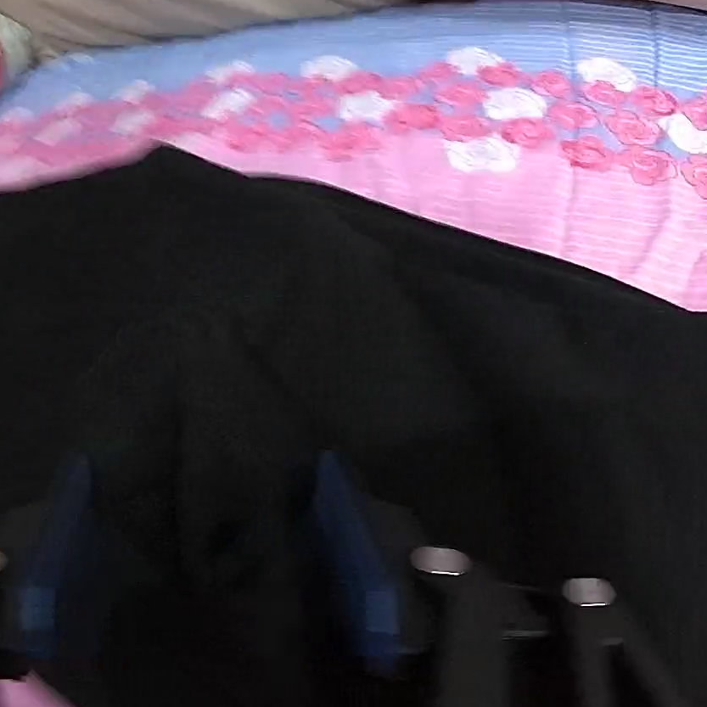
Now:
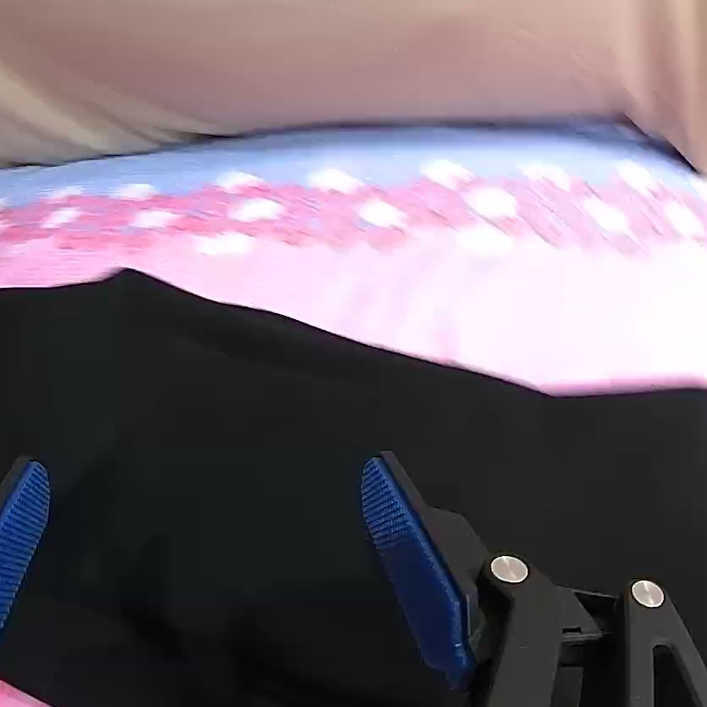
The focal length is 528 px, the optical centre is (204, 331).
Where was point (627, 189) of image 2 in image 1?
out of view
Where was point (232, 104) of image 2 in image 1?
out of view
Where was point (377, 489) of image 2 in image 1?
on the gripper
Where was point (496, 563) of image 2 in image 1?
on the gripper
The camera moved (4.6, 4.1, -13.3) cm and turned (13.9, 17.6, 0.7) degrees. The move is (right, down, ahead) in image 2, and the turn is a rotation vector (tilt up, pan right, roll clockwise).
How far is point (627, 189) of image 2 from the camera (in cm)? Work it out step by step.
Match in image 1: out of view, so can't triangulate
Depth ~ 34.2 cm
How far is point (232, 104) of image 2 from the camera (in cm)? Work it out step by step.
Match in image 1: out of view, so can't triangulate
Depth ~ 48.2 cm
